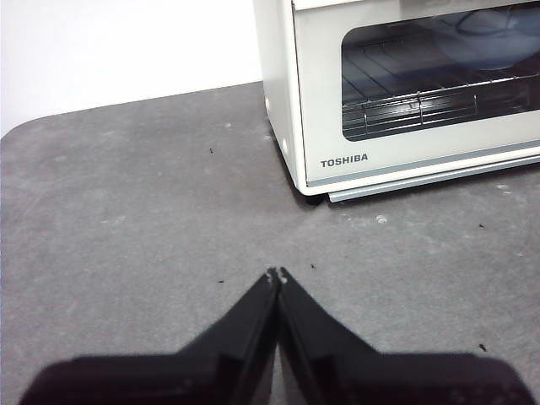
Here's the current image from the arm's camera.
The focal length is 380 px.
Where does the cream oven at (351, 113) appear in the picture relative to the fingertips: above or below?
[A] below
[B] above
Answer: B
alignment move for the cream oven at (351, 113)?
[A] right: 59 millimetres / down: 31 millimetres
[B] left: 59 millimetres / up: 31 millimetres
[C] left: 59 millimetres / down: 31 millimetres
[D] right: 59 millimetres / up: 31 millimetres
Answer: D
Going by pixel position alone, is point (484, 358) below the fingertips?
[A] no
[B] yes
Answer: B
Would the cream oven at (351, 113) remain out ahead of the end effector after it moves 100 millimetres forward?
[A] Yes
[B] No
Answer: A
